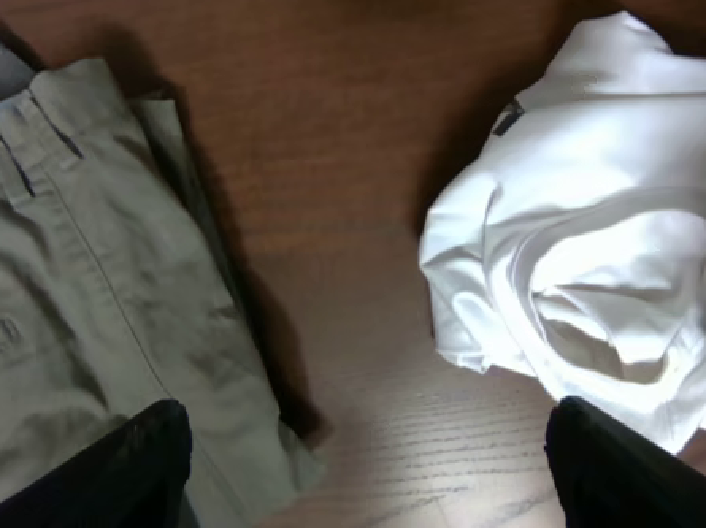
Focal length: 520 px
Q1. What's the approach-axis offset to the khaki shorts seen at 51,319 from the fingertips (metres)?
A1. About 0.153 metres along the axis.

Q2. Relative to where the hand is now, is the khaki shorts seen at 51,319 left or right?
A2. My answer: left.

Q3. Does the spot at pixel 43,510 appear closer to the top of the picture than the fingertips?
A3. No.

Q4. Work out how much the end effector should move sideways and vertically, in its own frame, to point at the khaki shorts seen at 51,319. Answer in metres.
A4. Move 0.167 metres left and 0.083 metres down.

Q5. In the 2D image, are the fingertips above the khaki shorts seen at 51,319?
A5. No.

